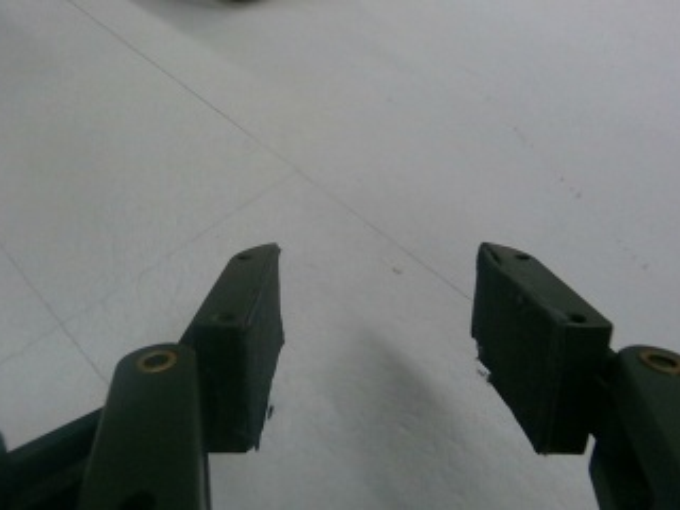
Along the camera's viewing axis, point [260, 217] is 16.0 centimeters out.
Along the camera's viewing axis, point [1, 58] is 20.1 centimeters out.
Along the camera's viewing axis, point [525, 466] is 11.8 centimeters out.
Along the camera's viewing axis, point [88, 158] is 17.0 centimeters out.
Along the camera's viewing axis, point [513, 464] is 11.9 centimeters out.
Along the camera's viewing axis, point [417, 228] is 16.2 centimeters out.
